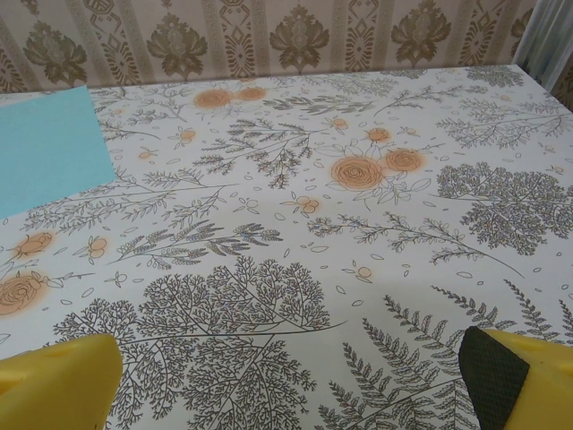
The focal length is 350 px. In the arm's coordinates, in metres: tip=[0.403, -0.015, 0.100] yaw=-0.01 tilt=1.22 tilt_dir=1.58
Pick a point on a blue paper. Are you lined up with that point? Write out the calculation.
Blue paper: pixel (55, 157)
Spot straight below the gripper: below the image
Error right in the image ≈ -0.208 m
Error up in the image ≈ 0.211 m
Image right, in the arm's axes = (cos(yaw), sin(yaw)) = (cos(-0.01), sin(-0.01)) = (1.000, -0.010)
Image up, in the arm's axes = (-sin(yaw), cos(yaw)) = (0.010, 1.000)
Move = error right × image right + error up × image up = -0.208 × (1.000, -0.010) + 0.211 × (0.010, 1.000) = (-0.206, 0.213) m
Target = tip + move = (0.403, -0.015) + (-0.206, 0.213) = (0.197, 0.198) m
Distance to move = √((-0.206)² + 0.213²) = 0.296 m
Lined up (within 0.02 m)? 0.296 ≥ 0.02, so no
